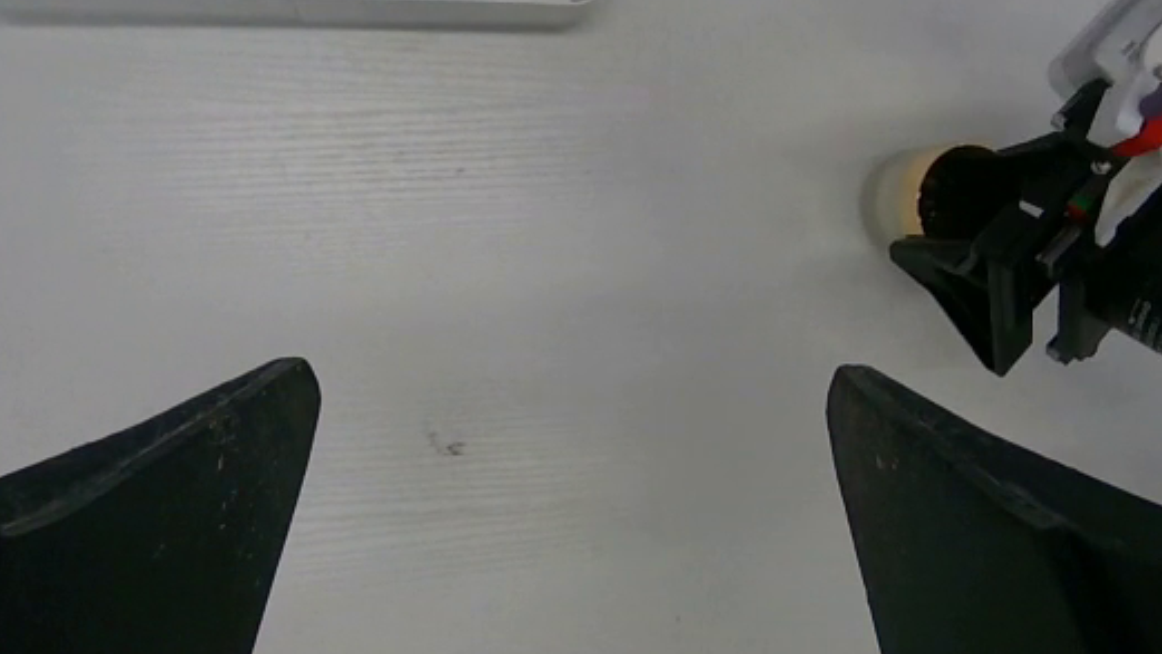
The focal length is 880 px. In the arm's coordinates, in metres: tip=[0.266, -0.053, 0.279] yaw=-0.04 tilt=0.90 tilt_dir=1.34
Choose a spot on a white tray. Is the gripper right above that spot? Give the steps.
White tray: pixel (259, 1)
Spot straight below the gripper: (461, 311)
Error right in the image: about -0.086 m
Error up in the image: about 0.132 m
Image right, in the arm's axes = (cos(yaw), sin(yaw)) = (cos(-0.04), sin(-0.04)) = (0.999, -0.040)
Image up, in the arm's axes = (-sin(yaw), cos(yaw)) = (0.040, 0.999)
Move = error right * image right + error up * image up = -0.086 * (0.999, -0.040) + 0.132 * (0.040, 0.999) = (-0.081, 0.135) m
Target = tip + move = (0.266, -0.053) + (-0.081, 0.135) = (0.185, 0.082) m
Length of the move = sqrt((-0.081)^2 + 0.135^2) = 0.157 m
Lined up (within 0.02 m)? 0.157 >= 0.02, so no
